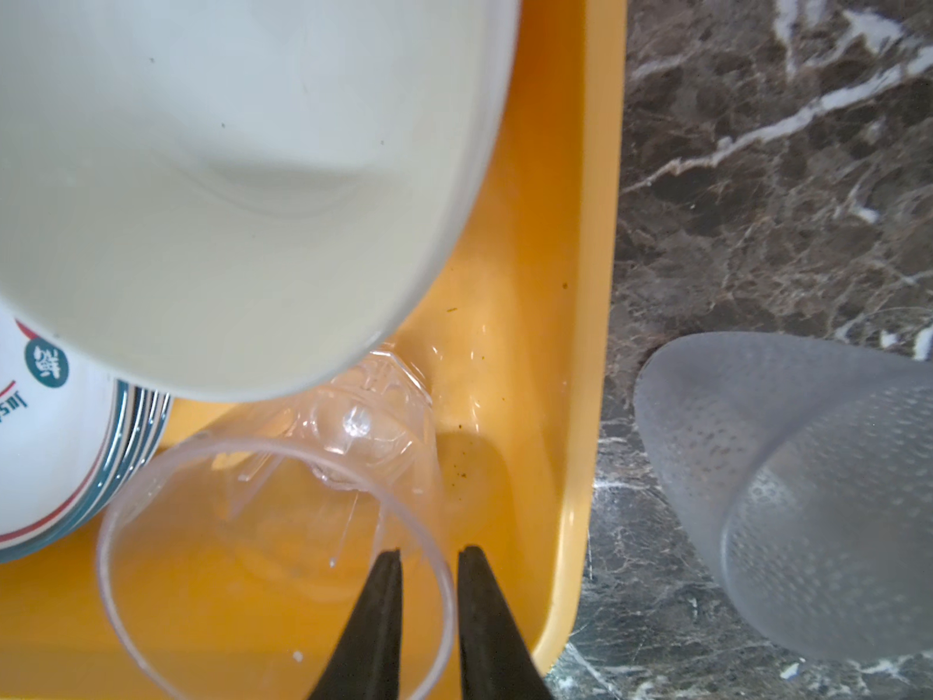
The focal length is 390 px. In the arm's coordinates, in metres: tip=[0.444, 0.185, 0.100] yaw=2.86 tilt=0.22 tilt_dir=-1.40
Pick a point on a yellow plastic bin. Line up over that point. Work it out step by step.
Yellow plastic bin: at (5, 630)
Spot straight below the gripper: (444, 418)
Error right in the picture ≈ -0.171 m
Error up in the picture ≈ -0.069 m
Picture right, in the arm's axes = (cos(yaw), sin(yaw)) = (cos(2.86), sin(2.86)) = (-0.961, 0.278)
Picture up, in the arm's axes = (-sin(yaw), cos(yaw)) = (-0.278, -0.961)
Move = error right * picture right + error up * picture up = -0.171 * (-0.961, 0.278) + (-0.069) * (-0.278, -0.961) = (0.184, 0.019) m
Goal = tip + move = (0.444, 0.185) + (0.184, 0.019) = (0.628, 0.204) m
Length of the move = sqrt(0.184^2 + 0.019^2) = 0.185 m
Lined up before the move (within 0.02 m)? 0.185 >= 0.02, so no
